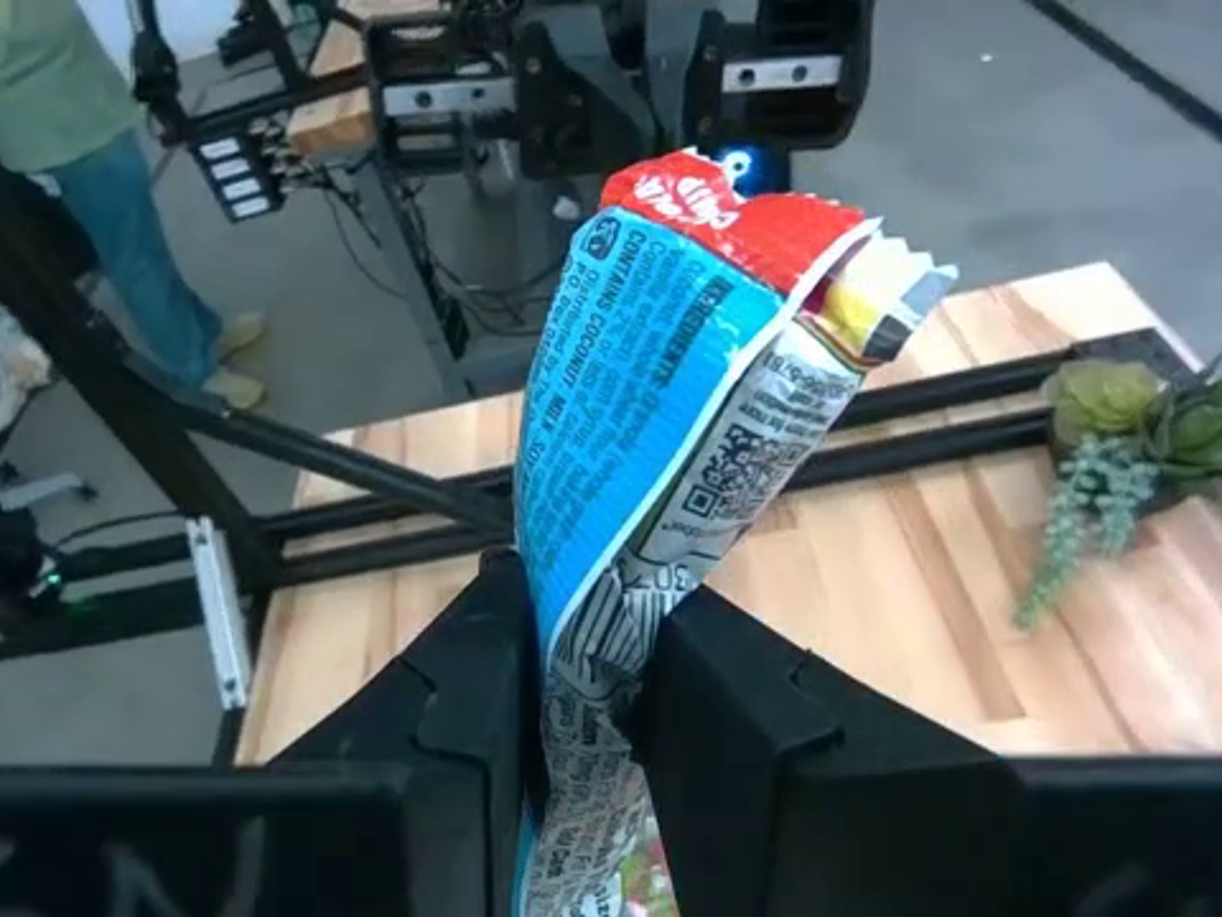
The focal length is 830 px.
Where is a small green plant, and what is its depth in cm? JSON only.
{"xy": [1149, 434], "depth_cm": 50.6}
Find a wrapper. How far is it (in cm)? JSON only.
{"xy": [737, 304], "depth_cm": 7.0}
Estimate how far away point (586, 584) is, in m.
0.081
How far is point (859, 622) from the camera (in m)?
0.560
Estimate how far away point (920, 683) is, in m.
0.521
